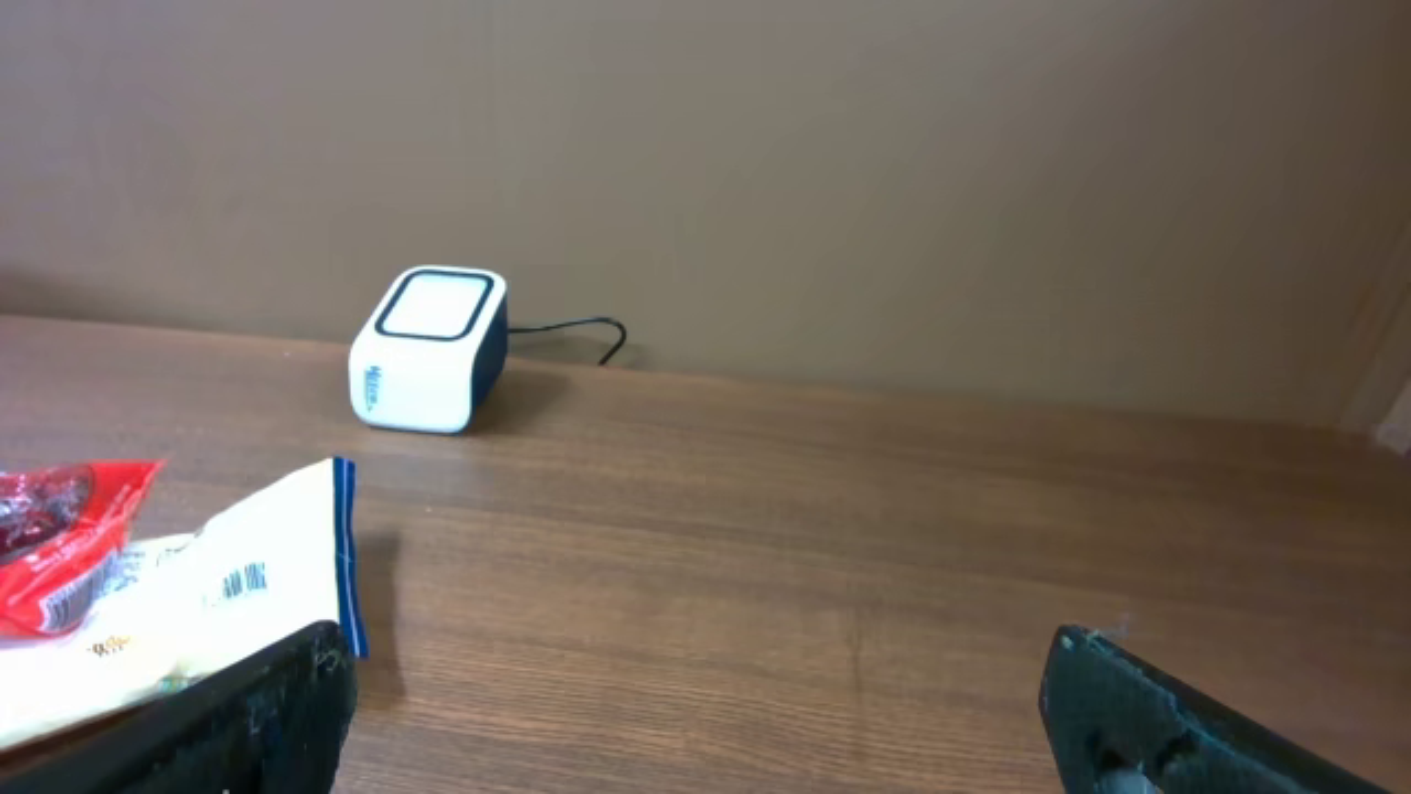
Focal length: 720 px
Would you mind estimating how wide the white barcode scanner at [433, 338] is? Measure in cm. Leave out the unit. 10.4
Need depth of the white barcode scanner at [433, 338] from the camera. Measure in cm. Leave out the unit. 50.2
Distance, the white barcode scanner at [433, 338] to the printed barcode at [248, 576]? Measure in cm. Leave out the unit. 23.1
